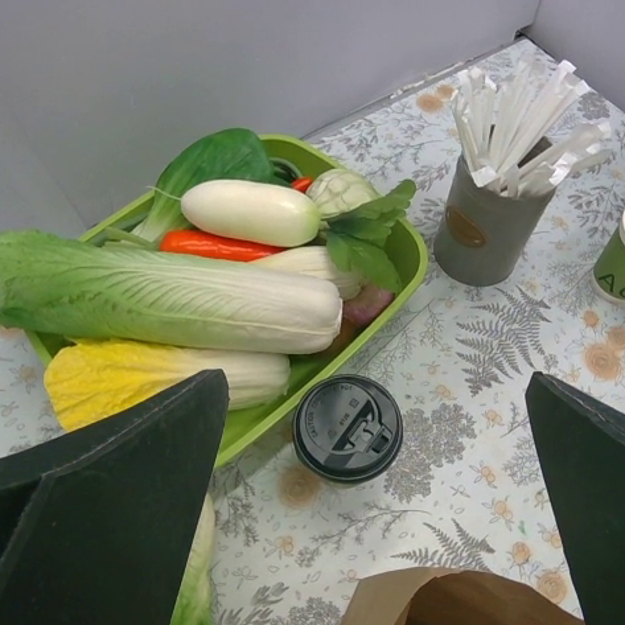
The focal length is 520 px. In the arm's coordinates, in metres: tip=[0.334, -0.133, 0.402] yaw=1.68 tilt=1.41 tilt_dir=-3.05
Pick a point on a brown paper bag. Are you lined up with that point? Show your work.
Brown paper bag: pixel (519, 613)
Where the gripper would land if lowered straight down: (339, 550)
Error right in the image ~ 0.071 m
Error up in the image ~ -0.055 m
Image right, in the arm's axes = (cos(yaw), sin(yaw)) = (cos(1.68), sin(1.68)) = (-0.109, 0.994)
Image up, in the arm's axes = (-sin(yaw), cos(yaw)) = (-0.994, -0.109)
Move = error right * image right + error up * image up = 0.071 * (-0.109, 0.994) + (-0.055) * (-0.994, -0.109) = (0.047, 0.077) m
Target = tip + move = (0.334, -0.133) + (0.047, 0.077) = (0.381, -0.056) m
Distance to move = sqrt(0.047**2 + 0.077**2) = 0.090 m
Lined up (within 0.02 m)? 0.090 >= 0.02, so no
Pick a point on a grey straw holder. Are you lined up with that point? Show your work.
Grey straw holder: pixel (485, 231)
Where the gripper would land if lowered straight down: (339, 550)
Error right in the image ~ 0.136 m
Error up in the image ~ 0.296 m
Image right, in the arm's axes = (cos(yaw), sin(yaw)) = (cos(1.68), sin(1.68)) = (-0.109, 0.994)
Image up, in the arm's axes = (-sin(yaw), cos(yaw)) = (-0.994, -0.109)
Move = error right * image right + error up * image up = 0.136 * (-0.109, 0.994) + 0.296 * (-0.994, -0.109) = (-0.309, 0.103) m
Target = tip + move = (0.334, -0.133) + (-0.309, 0.103) = (0.025, -0.030) m
Distance to move = sqrt((-0.309)**2 + 0.103**2) = 0.326 m
Lined up (within 0.02 m)? 0.326 >= 0.02, so no
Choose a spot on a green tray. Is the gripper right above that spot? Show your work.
Green tray: pixel (414, 267)
Where the gripper would land if lowered straight down: (339, 550)
Error right in the image ~ 0.065 m
Error up in the image ~ 0.268 m
Image right, in the arm's axes = (cos(yaw), sin(yaw)) = (cos(1.68), sin(1.68)) = (-0.109, 0.994)
Image up, in the arm's axes = (-sin(yaw), cos(yaw)) = (-0.994, -0.109)
Move = error right * image right + error up * image up = 0.065 * (-0.109, 0.994) + 0.268 * (-0.994, -0.109) = (-0.273, 0.035) m
Target = tip + move = (0.334, -0.133) + (-0.273, 0.035) = (0.061, -0.098) m
Distance to move = sqrt((-0.273)**2 + 0.035**2) = 0.275 m
Lined up (within 0.02 m)? 0.275 >= 0.02, so no
